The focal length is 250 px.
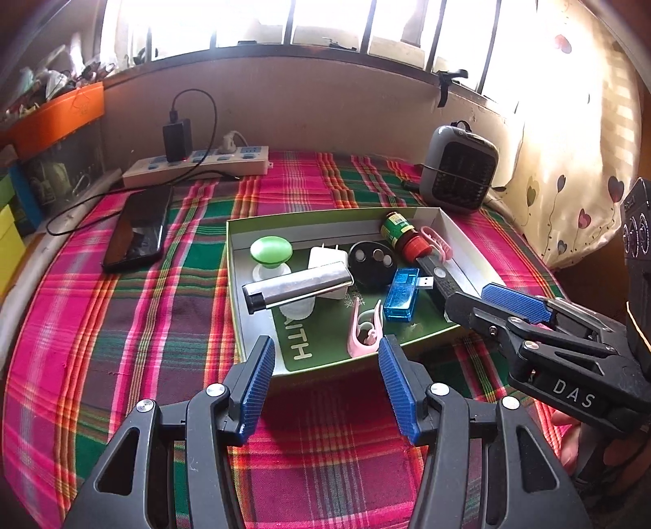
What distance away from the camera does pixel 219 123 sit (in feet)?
1.230

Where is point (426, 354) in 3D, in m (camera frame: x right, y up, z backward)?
(0.081, -0.062, -0.181)

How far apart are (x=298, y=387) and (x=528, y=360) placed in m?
0.126

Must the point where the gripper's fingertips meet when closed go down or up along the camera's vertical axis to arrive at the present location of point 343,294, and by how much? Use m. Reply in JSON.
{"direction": "up", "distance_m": 0.020}

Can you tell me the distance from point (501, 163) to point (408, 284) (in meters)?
0.534

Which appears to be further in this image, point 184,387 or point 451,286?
point 451,286

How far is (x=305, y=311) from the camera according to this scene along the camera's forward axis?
0.185 meters

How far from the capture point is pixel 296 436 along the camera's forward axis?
0.428ft

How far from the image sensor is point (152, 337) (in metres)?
0.157

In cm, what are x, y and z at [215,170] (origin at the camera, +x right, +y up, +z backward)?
(-16.7, 16.1, -33.2)

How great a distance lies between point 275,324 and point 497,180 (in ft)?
2.037

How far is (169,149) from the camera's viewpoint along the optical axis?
0.304 meters

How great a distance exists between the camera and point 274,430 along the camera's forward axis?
131 mm

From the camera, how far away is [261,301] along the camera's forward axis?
0.161 m

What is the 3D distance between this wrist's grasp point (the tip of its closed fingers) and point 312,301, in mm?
57

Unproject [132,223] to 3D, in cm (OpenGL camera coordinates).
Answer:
(-23.1, 6.4, -23.0)

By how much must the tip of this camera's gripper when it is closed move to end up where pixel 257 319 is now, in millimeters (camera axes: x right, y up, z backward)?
(-51, 3, -51)

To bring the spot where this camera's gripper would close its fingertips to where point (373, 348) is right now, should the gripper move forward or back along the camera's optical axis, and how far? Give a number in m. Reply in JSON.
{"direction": "forward", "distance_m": 0.028}

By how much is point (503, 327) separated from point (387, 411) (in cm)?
9.4

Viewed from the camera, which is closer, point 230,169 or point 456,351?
point 456,351

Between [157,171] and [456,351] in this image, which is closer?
[456,351]

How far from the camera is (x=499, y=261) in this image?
11.50 inches

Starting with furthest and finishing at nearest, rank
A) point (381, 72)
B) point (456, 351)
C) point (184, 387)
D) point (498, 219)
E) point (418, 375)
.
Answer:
1. point (498, 219)
2. point (381, 72)
3. point (456, 351)
4. point (184, 387)
5. point (418, 375)

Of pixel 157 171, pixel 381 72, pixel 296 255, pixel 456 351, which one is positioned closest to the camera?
pixel 456 351

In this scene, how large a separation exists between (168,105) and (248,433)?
0.528 meters

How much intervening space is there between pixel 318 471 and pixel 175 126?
1.459 ft

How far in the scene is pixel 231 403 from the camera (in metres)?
0.071
